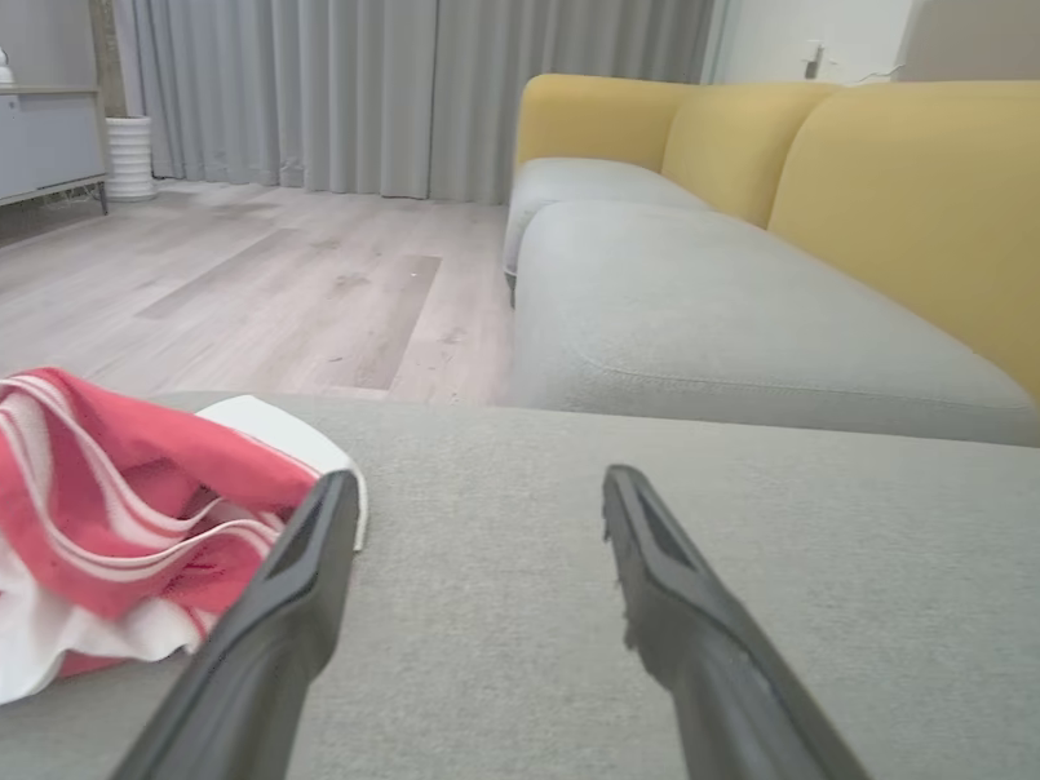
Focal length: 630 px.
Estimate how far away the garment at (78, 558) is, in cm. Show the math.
Actual size ≈ 11.5 cm
Endpoints: (22, 374), (111, 664)
Apparent size = √((111 - 22)² + (664 - 374)²) = 303 px
Depth = focal length · actual size / apparent size = 630 · 11.5 / 303 = 23.9 cm
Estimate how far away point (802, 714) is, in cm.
6.2
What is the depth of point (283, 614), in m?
0.08
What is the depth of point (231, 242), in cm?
243.2
